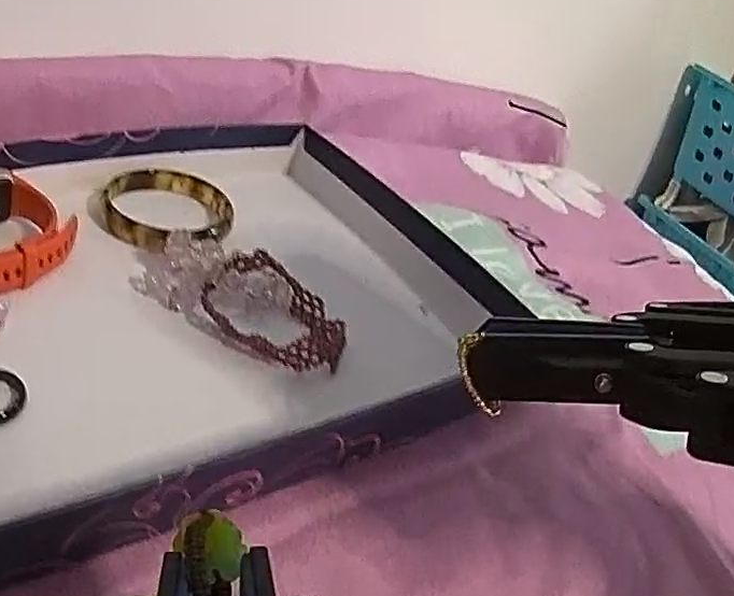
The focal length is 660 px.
Query: Guess how far the point at (362, 520) is from the lens. (Unit: centimetres) Round it.
Result: 20cm
Query: Guess how far the point at (265, 505) is from the lens. (Unit: centimetres) Round it.
Result: 19cm
Query: Guess how far the point at (682, 377) is from the lens. (Unit: centimetres) Round it.
Result: 15cm
Query: Guess how far the point at (521, 345) is from the lens. (Unit: centimetres) Round it.
Result: 18cm
